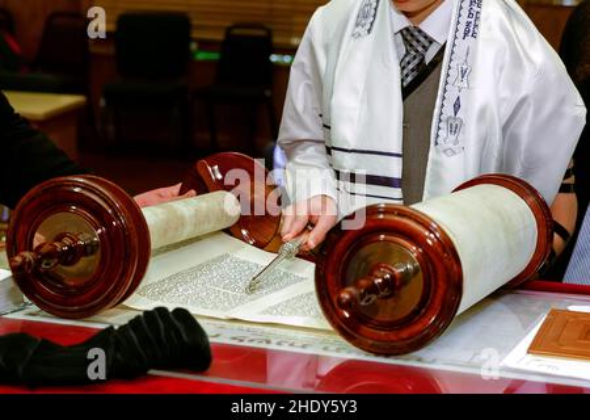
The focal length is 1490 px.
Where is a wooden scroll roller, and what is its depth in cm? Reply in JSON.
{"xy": [119, 235], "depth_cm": 293.8}
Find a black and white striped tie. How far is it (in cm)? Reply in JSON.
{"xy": [413, 53], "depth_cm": 357.6}
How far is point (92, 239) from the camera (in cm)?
294.6
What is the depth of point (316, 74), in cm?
375.0
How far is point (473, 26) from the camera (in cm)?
346.2
